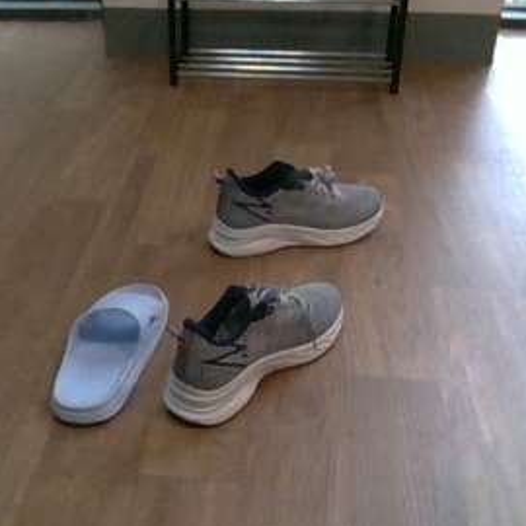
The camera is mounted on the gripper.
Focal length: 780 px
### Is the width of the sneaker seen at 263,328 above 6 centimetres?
Yes

